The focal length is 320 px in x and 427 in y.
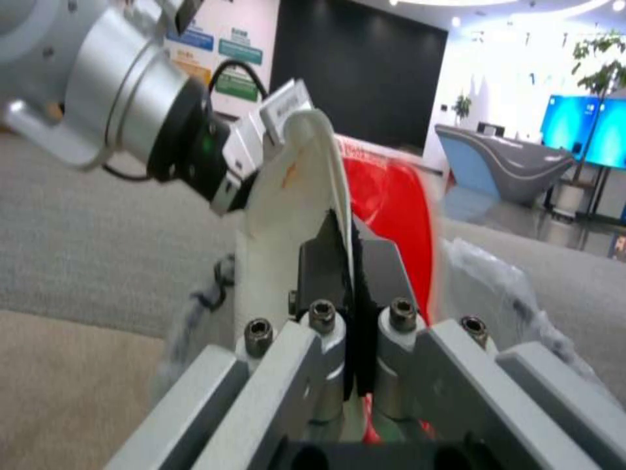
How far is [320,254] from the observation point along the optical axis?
117mm

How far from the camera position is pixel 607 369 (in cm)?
98.9

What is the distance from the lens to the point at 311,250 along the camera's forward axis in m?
0.119
